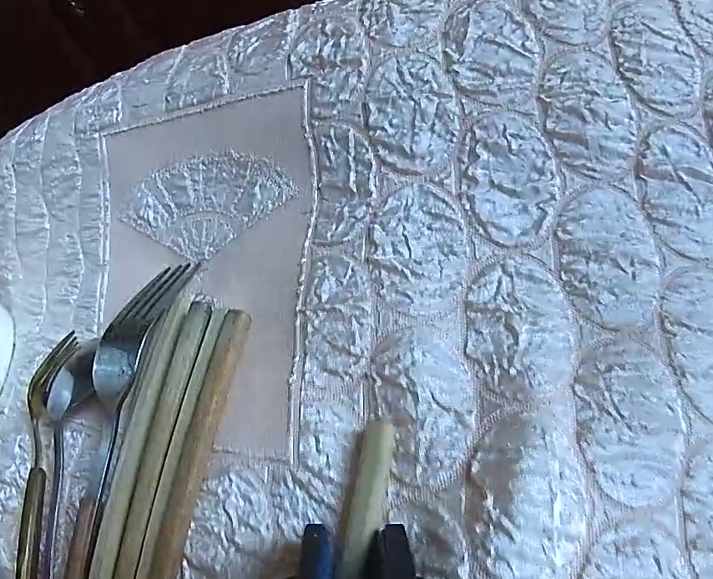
Q: Check if the point at x=123, y=373 is closer to camera than the single pale chopstick at x=371, y=480. Write 1 for yes and 0 for no.
A: 0
Q: Check if the point at x=450, y=513 is closer to camera than the point at x=371, y=408. Write 1 for yes and 0 for no.
A: 1
Q: Check if the quilted tablecloth at x=674, y=321 is closer to camera than the point at x=432, y=208. Write 1 for yes and 0 for no.
A: 1
Q: Check if the point at x=646, y=89 is closer to camera than the point at x=82, y=64. Write 1 for yes and 0 for no.
A: 1
Q: I want to know how far the point at x=2, y=192 is from the camera. In centimetres, please.
A: Approx. 23.5 cm.
